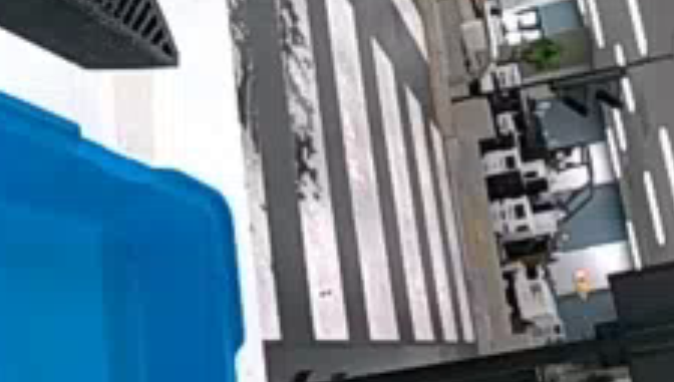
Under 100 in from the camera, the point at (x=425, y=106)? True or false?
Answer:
false
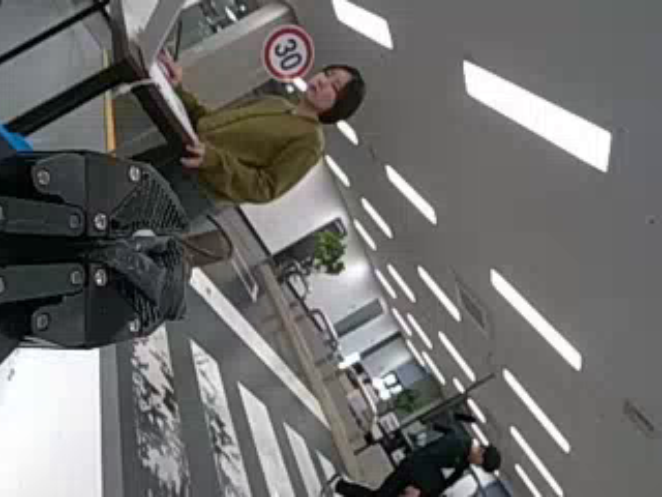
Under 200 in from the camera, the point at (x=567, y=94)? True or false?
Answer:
true
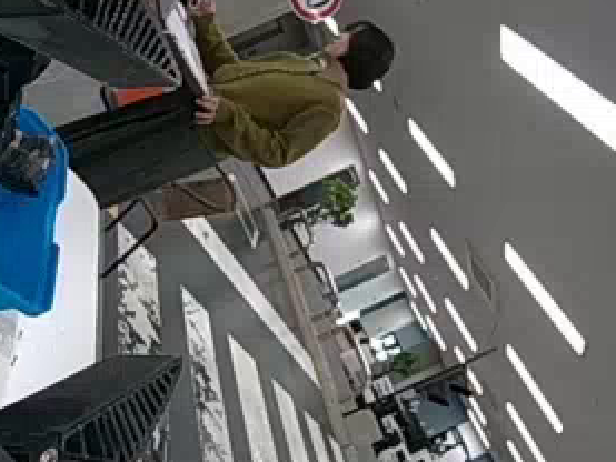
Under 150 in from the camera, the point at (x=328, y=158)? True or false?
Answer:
false
